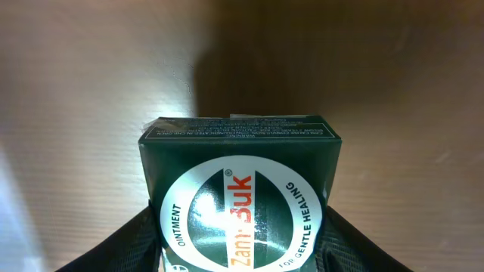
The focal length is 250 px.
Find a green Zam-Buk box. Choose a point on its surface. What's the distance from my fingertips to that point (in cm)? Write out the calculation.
Where the fingertips would meet: pixel (239, 224), depth ≈ 9.5 cm
Green Zam-Buk box: pixel (239, 171), depth ≈ 7.3 cm
Forward = object depth - fingertip depth = 7.3 - 9.5 = -2.2 cm
Right of the fingertips ≈ 0.0 cm
Down from the fingertips ≈ -2.4 cm
Distance = √(forward² + right² + down²) = √((-2.2)² + 0.0² + (-2.4)²) = 3.3 cm
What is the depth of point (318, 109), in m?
0.122
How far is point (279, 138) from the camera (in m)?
0.072
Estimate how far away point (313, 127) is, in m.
0.081
